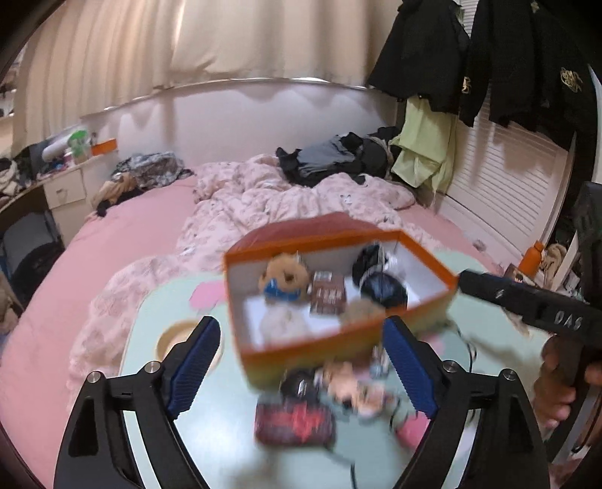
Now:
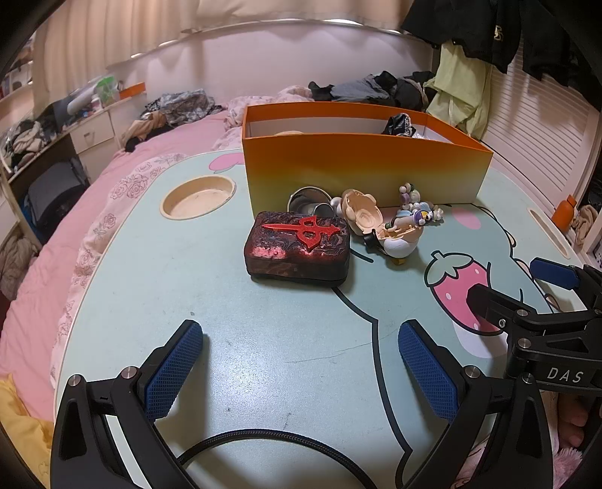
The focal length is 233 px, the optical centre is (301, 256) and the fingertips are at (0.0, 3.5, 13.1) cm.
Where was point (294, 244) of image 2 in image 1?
[290, 432]
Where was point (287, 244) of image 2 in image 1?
[285, 432]
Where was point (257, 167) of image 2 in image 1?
[253, 367]
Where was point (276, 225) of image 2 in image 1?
[275, 416]
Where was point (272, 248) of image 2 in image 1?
[275, 436]
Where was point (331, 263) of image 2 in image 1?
[319, 441]
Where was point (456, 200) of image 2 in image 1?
[422, 328]
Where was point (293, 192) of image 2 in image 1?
[282, 376]
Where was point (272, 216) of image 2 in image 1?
[270, 408]
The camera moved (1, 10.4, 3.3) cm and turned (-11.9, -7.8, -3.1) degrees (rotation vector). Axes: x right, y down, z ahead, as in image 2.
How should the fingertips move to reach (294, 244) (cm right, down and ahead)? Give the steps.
Match in image 1: (290, 432)
Lens distortion: too large to triangulate
Depth ≈ 12.1 cm
Right of the camera = (x - centre x) · depth / focal length = (294 - 301) · 12.1 / 233 = -0.4 cm
Down from the camera = (y - centre y) · depth / focal length = (244 - 256) · 12.1 / 233 = -0.6 cm
Offset = (right, down, depth) - fingertips = (-0.4, -0.6, 12.1) - (0.0, 3.5, 13.1) = (-0.4, -4.1, -1.0) cm
Between the fingers? no
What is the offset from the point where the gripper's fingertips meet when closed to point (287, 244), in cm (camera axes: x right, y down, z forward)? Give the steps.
Match in image 1: (285, 432)
Lens distortion: too large to triangulate
Depth ≈ 12.2 cm
Right of the camera = (x - centre x) · depth / focal length = (287 - 301) · 12.2 / 233 = -0.7 cm
Down from the camera = (y - centre y) · depth / focal length = (244 - 256) · 12.2 / 233 = -0.6 cm
Offset = (right, down, depth) - fingertips = (-0.7, -0.6, 12.2) - (0.0, 3.5, 13.1) = (-0.7, -4.1, -0.9) cm
Between the fingers? no
